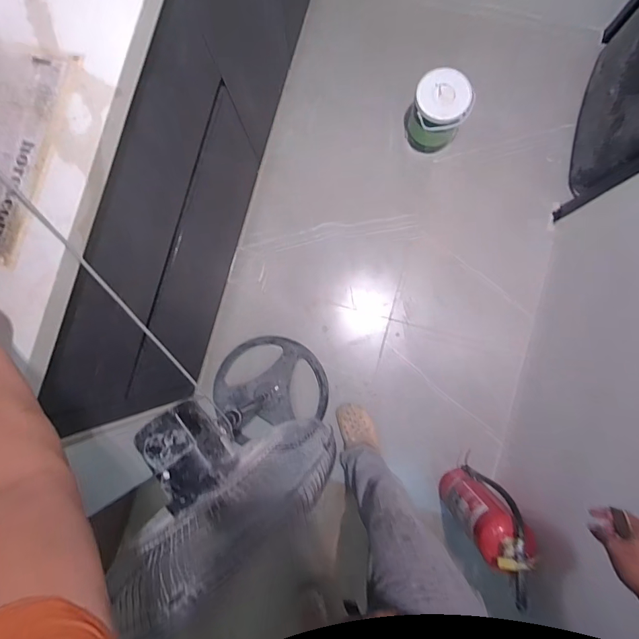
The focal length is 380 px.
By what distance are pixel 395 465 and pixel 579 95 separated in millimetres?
1553

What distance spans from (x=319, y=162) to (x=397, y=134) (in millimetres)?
308

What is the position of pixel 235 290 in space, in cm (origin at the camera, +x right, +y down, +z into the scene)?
(-31.0, -10.5, 140.2)

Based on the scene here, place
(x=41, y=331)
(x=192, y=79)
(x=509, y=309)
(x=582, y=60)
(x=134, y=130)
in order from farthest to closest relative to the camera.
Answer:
(x=582, y=60) → (x=509, y=309) → (x=192, y=79) → (x=134, y=130) → (x=41, y=331)

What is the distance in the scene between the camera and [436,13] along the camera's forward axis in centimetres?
143.2

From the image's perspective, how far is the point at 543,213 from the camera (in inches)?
55.93

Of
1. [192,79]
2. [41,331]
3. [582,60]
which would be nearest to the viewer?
[41,331]

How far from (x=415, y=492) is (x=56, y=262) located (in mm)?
1268

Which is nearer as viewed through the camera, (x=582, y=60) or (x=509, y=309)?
(x=509, y=309)

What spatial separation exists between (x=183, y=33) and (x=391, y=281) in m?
0.93

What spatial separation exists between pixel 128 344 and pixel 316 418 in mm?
706

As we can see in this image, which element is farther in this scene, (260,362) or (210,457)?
(260,362)

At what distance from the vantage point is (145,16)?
592mm

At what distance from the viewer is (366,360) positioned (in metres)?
1.40

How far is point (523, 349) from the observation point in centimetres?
127.8

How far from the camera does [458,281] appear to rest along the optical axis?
4.419 feet

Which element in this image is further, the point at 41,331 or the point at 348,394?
the point at 348,394

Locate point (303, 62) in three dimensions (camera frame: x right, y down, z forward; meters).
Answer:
(-0.064, -1.003, 1.491)

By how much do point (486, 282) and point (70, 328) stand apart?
121.3cm

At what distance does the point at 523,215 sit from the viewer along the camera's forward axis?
59.20 inches

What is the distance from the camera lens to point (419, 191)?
1393mm

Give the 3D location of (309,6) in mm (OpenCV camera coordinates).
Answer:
(-41, -1246, 1521)

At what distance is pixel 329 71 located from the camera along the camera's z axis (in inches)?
57.54
